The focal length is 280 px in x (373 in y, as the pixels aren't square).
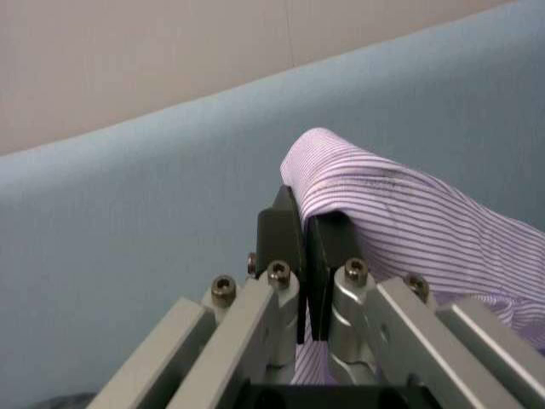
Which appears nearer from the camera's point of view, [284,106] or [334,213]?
[334,213]

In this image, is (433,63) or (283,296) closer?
(283,296)

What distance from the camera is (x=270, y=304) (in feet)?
0.26

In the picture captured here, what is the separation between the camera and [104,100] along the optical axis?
1.717 ft

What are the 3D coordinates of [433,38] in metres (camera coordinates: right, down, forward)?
(0.254, -0.195, 0.423)

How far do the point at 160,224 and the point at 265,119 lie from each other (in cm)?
22.8

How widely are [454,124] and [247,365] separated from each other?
483 mm

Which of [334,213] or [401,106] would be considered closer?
[334,213]

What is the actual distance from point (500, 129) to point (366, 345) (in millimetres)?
483

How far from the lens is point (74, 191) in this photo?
18.48 inches

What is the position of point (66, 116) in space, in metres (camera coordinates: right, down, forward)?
(-0.392, -0.132, 0.530)

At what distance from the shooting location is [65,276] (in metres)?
0.51

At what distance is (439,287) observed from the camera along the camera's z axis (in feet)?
0.45

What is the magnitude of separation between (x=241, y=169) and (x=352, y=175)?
342 mm

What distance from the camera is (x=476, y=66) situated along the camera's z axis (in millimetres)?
410

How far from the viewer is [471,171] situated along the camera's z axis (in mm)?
447

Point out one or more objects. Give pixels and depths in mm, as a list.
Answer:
- shirt [400,212]: 130 mm

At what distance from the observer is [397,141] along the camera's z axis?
0.44 metres
